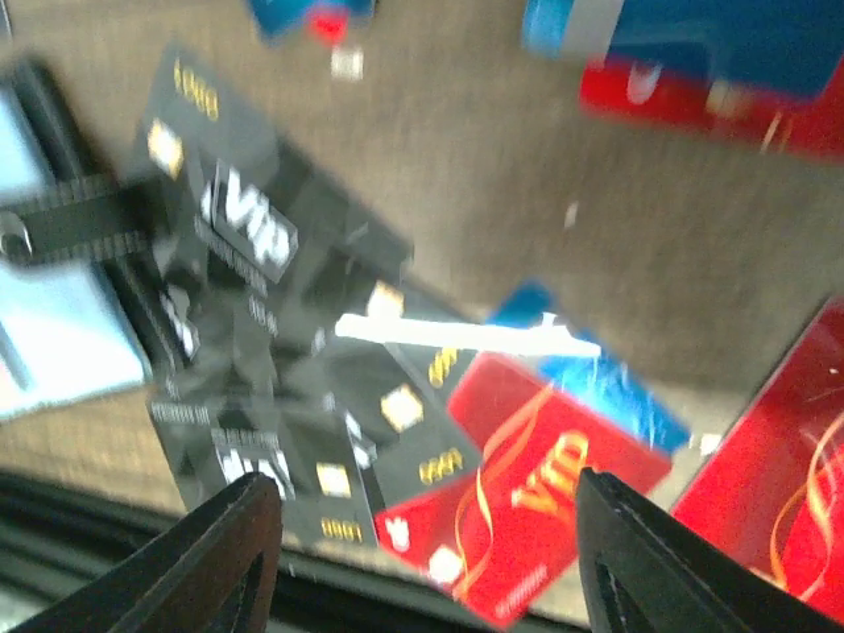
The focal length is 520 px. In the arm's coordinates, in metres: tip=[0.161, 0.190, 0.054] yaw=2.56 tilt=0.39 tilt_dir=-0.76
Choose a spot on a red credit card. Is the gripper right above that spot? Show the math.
Red credit card: pixel (491, 537)
Going straight down, the gripper lands at: (493, 391)
Error right in the image ≈ 0.001 m
Error up in the image ≈ -0.049 m
Image right, in the arm's axes = (cos(yaw), sin(yaw)) = (cos(2.56), sin(2.56)) = (-0.836, 0.549)
Image up, in the arm's axes = (-sin(yaw), cos(yaw)) = (-0.549, -0.836)
Move = error right × image right + error up × image up = 0.001 × (-0.836, 0.549) + (-0.049) × (-0.549, -0.836) = (0.026, 0.042) m
Goal = tip + move = (0.161, 0.190) + (0.026, 0.042) = (0.187, 0.232) m
Distance to move = √(0.026² + 0.042²) = 0.049 m
Lined up (within 0.02 m)? 0.049 ≥ 0.02, so no
